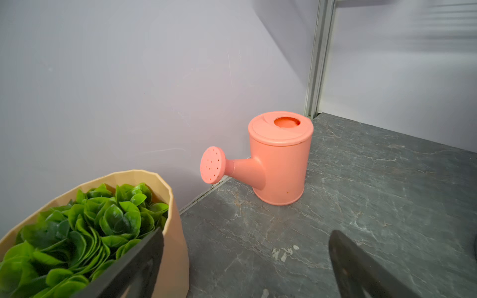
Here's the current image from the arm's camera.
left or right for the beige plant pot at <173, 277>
left
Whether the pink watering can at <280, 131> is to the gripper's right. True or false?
true
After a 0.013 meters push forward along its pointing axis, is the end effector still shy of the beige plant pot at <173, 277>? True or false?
true
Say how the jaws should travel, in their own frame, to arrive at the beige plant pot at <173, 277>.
left: 60 millimeters / down: 78 millimeters / forward: 25 millimeters
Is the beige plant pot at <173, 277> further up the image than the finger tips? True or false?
false
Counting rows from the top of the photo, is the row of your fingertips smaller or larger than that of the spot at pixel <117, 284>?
smaller
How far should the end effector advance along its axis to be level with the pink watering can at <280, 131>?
155 millimeters
